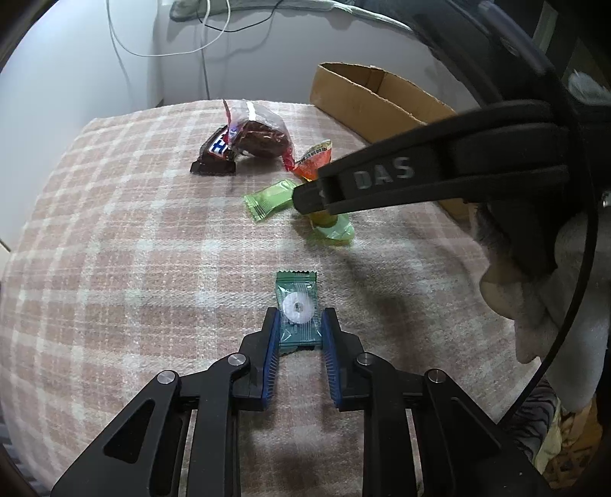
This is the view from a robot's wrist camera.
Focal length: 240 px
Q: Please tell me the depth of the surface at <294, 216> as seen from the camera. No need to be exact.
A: 17 cm
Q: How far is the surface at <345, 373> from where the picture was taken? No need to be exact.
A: 7 cm
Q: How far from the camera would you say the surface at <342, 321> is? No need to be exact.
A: 13 cm
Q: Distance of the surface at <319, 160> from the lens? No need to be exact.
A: 18 cm
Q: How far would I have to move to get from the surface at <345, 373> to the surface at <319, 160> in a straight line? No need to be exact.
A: 15 cm
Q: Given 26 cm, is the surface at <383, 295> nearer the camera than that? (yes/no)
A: yes
